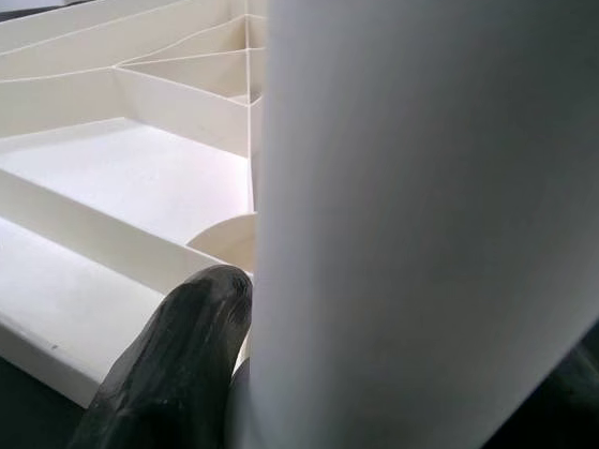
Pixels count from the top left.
Prompt: Say the depth of the surface at column 497, row 159. [mm]
Response: Approximately 45 mm.

Prompt: So how far away from us is the surface at column 474, row 151 in this picture, in mm?
Response: Looks like 45 mm.

Prompt: Which sits closer to the camera, the surface at column 76, row 271 or the surface at column 206, row 314, in this frame?
Response: The surface at column 206, row 314 is the nearer one.

Prompt: Give me the range from the camera to the surface at column 170, row 310. [mm]
Response: It's about 69 mm away.

Prompt: Need to know the nearer one: the surface at column 216, row 341 or the surface at column 478, row 78.
Response: The surface at column 478, row 78 is closer to the camera.

Prompt: what's the real distance the surface at column 497, row 159 to the surface at column 76, row 271
[mm]
Response: About 171 mm, straight-line.

Prompt: What is the Euclidean distance between the surface at column 170, row 310 and the surface at column 474, row 151, in mm?
Response: They're about 50 mm apart.

